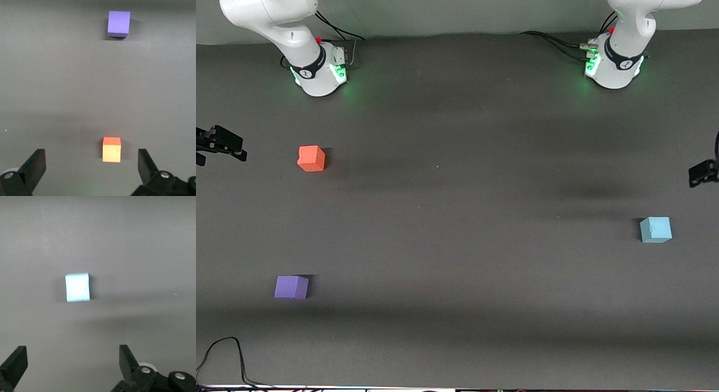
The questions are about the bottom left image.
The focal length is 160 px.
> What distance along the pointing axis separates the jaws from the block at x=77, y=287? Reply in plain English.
25.2 centimetres along the approach axis.
